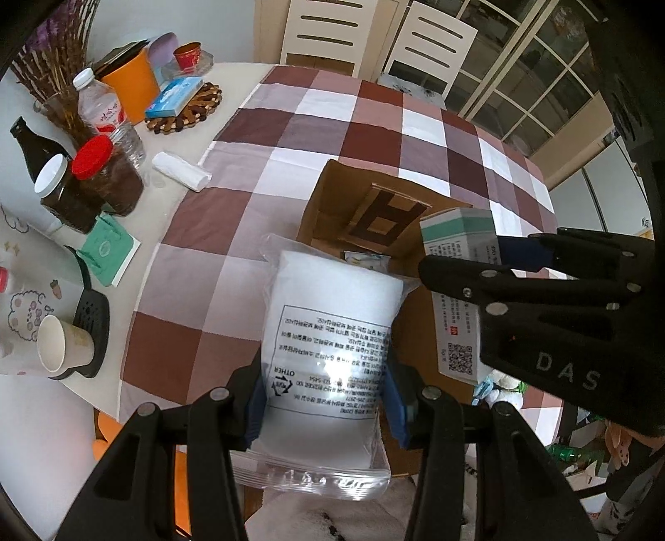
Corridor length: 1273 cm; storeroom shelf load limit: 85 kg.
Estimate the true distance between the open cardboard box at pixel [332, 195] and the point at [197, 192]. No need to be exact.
0.23 m
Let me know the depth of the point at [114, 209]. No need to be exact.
0.28 m
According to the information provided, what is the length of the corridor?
1273 cm
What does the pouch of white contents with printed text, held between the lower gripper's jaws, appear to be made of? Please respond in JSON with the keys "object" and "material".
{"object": "pouch", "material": "clear plastic"}
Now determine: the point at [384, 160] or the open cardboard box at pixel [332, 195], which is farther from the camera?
The point at [384, 160]
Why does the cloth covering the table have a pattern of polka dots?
The cloth does not have polka dots; it has a checked pattern.
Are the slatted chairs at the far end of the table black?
No, they are white.
